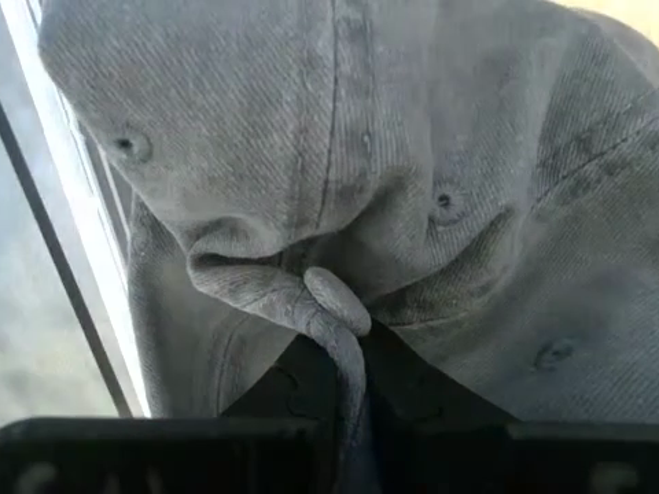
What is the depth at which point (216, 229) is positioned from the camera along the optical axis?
9.8cm

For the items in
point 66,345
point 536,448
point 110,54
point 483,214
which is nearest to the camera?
point 536,448

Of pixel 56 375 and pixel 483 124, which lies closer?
pixel 483 124

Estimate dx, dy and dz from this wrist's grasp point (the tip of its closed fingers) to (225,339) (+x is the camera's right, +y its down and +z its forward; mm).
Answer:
(-30, 4, 5)

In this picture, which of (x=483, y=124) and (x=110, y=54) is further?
(x=483, y=124)

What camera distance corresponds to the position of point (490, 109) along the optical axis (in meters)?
0.112

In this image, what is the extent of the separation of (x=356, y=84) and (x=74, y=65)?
0.052 metres

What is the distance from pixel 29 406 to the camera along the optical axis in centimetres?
184.2

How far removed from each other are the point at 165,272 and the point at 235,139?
43 mm

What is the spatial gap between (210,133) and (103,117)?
0.066ft

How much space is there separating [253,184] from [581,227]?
9.1 centimetres

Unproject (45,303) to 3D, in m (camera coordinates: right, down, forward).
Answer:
(-1.093, 0.219, 1.629)

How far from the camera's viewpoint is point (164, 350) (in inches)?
4.51

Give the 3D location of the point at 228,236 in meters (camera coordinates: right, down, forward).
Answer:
(-0.023, -0.002, 0.098)

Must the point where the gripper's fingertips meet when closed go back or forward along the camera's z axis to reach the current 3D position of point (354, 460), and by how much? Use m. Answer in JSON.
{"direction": "back", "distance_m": 0.031}

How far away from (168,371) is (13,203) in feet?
5.960

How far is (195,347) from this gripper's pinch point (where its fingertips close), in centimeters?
4.0

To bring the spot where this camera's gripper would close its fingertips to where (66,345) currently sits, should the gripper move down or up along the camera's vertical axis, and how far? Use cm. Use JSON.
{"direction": "down", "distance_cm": 36.3}

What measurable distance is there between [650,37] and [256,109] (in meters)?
0.181

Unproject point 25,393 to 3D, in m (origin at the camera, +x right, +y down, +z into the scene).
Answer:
(-1.324, 0.637, 1.826)

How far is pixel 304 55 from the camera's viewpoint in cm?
8.4

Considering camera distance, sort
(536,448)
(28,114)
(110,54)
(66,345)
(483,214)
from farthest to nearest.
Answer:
(66,345)
(28,114)
(483,214)
(110,54)
(536,448)

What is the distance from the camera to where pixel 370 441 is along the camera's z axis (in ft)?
0.255

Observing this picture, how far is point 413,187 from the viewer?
0.096 metres

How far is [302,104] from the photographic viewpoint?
8.5 cm

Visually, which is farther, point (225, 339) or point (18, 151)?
point (18, 151)

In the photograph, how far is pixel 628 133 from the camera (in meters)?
0.120
